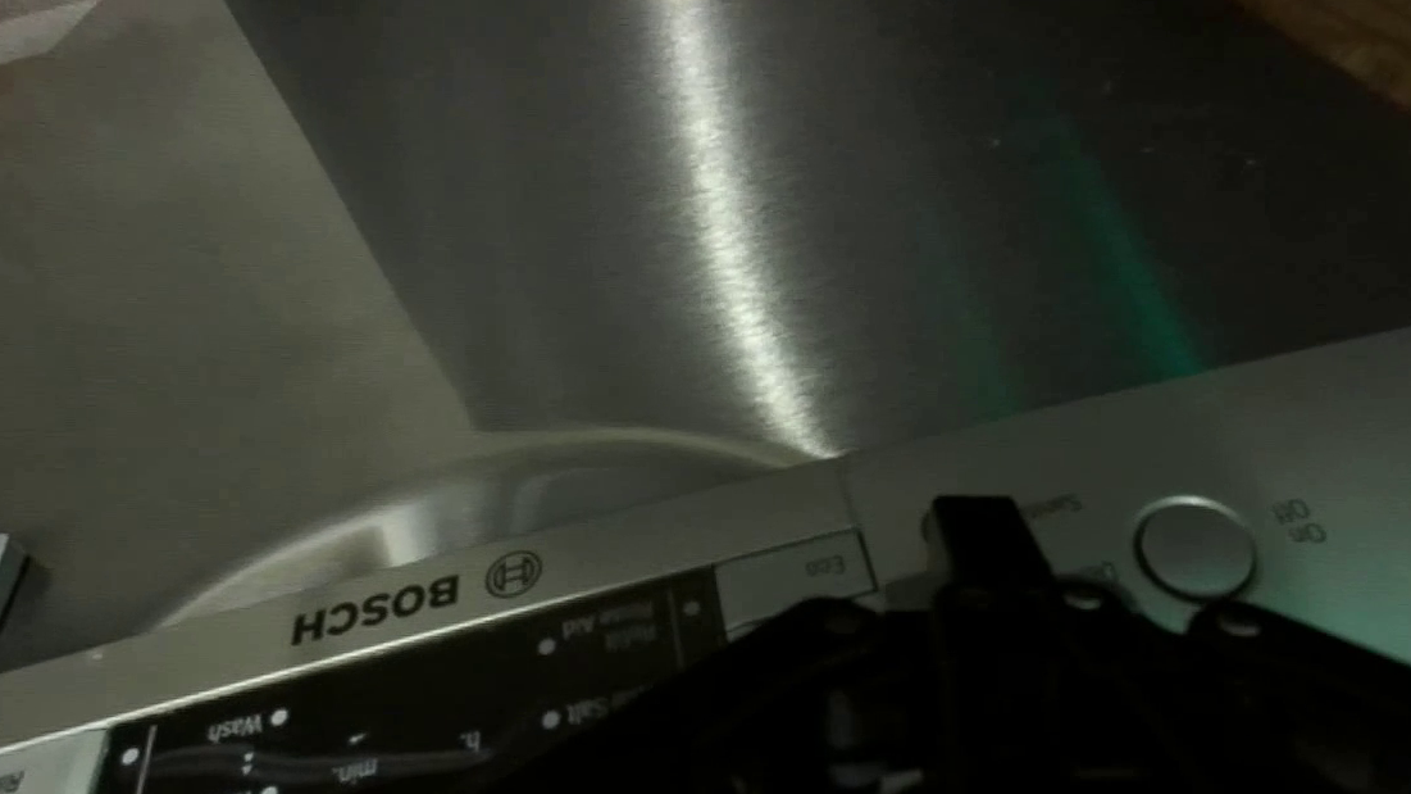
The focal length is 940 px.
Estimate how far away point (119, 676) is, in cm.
18.8
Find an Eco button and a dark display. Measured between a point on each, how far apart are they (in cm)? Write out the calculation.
Eco button: at (800, 568), depth ≈ 17.8 cm
Dark display: at (395, 766), depth ≈ 16.7 cm
Gap across the image ≈ 8.0 cm
Depth gap = 17.8 − 16.7 = 1.1 cm
Distance = √(gap across the image² + depth gap²) = √(8.0² + 1.1²) = 8.1 cm
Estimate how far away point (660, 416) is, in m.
0.24
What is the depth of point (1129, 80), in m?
0.33
